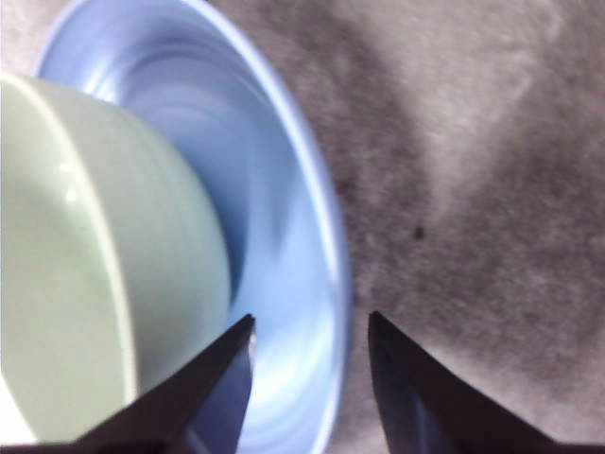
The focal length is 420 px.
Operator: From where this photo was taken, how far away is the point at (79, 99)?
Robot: 4.6 in
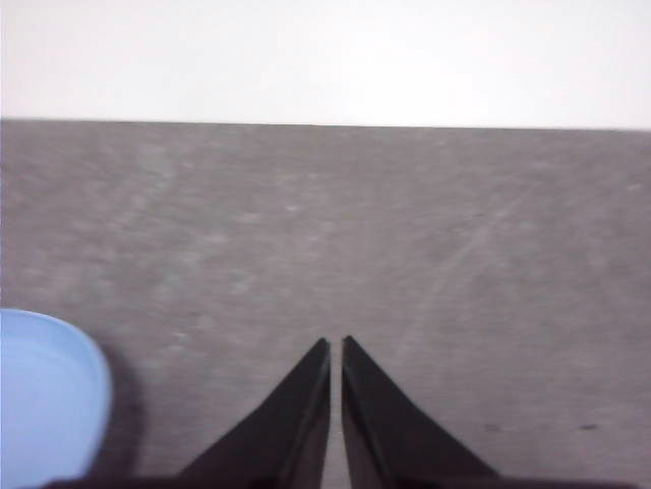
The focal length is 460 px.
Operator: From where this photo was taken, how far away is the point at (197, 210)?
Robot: 18.3 in
